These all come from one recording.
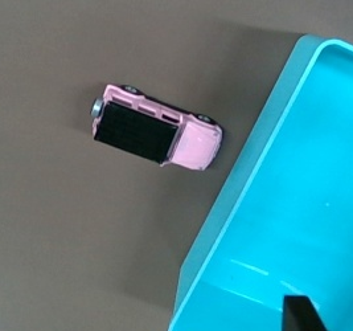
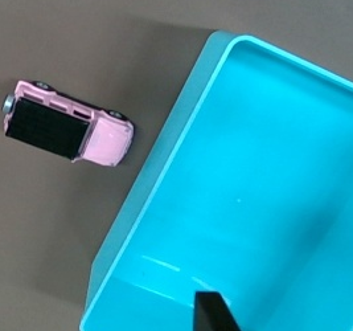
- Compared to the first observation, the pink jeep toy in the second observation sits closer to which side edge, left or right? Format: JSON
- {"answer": "left"}
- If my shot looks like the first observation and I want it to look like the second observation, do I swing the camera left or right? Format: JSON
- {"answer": "right"}
